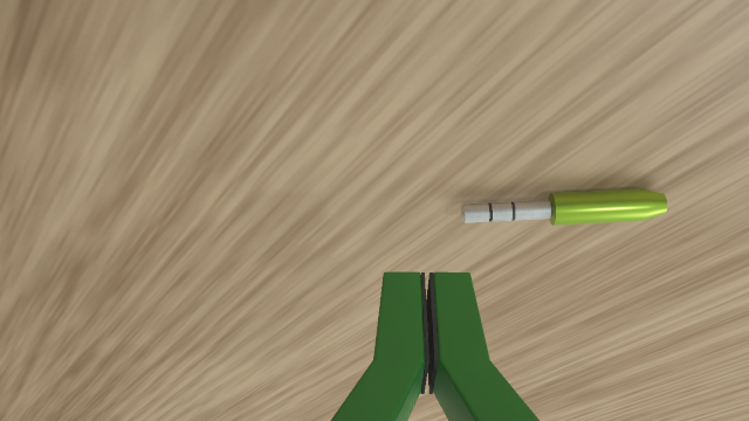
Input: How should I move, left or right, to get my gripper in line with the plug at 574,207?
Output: right
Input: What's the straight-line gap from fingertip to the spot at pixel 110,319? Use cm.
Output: 18.6 centimetres
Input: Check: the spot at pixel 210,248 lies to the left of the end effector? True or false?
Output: true
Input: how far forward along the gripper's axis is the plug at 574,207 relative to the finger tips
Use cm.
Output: 5.0 centimetres
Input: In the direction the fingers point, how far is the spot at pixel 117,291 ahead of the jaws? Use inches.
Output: 2.3 inches
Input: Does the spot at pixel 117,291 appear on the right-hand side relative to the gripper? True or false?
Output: false
